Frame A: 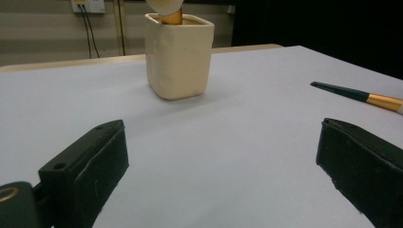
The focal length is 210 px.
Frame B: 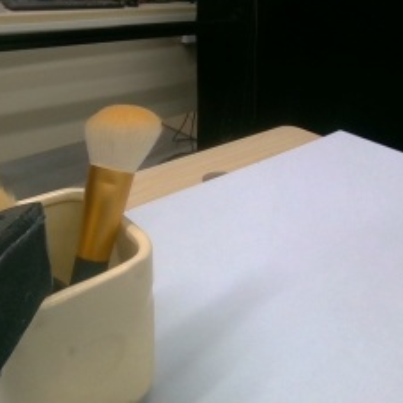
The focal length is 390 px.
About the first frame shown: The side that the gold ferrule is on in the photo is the right.
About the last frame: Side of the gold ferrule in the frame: left.
